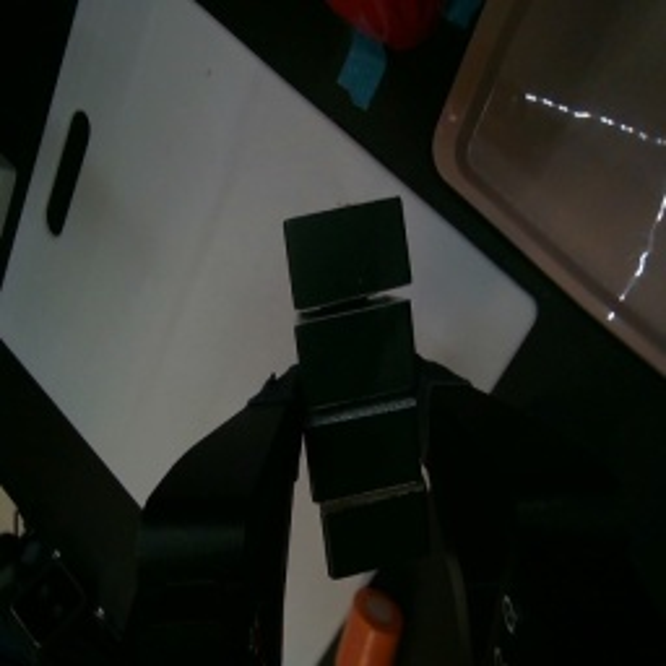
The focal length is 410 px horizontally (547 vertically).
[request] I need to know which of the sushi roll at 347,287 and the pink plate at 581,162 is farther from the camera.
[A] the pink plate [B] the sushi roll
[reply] A
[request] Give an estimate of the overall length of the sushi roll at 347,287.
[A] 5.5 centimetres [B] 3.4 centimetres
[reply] B
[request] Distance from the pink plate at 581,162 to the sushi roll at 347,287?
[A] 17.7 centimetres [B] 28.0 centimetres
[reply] A
